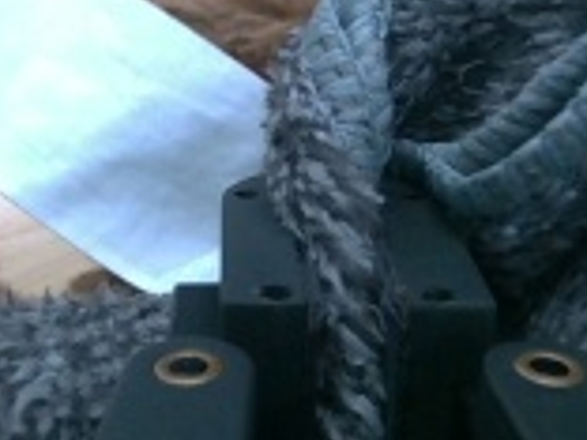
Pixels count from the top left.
<question>What's the length of the vector from the spot at (299, 314) to the cloth located at (340, 317) in mm?</question>
<answer>9 mm.</answer>
<question>Can you tell how far the spot at (396, 355) is from the camera in mm?</question>
<answer>89 mm.</answer>
<question>Estimate the distance from the camera to the spot at (336, 129). (Unit: mm)</question>
<answer>104 mm.</answer>
<question>Estimate, in the real 3D scene, the distance from the spot at (220, 377) to the spot at (336, 302). (Unit: mm)</question>
<answer>21 mm.</answer>
<question>For this image, determine the depth of the spot at (291, 329). (Unit: mm)</question>
<answer>84 mm.</answer>
<question>Report the depth value at the cloth located at (340, 317). (Unit: mm)</question>
<answer>91 mm.</answer>
<question>At what distance from the camera does the spot at (299, 314) appear in mm?</question>
<answer>84 mm.</answer>
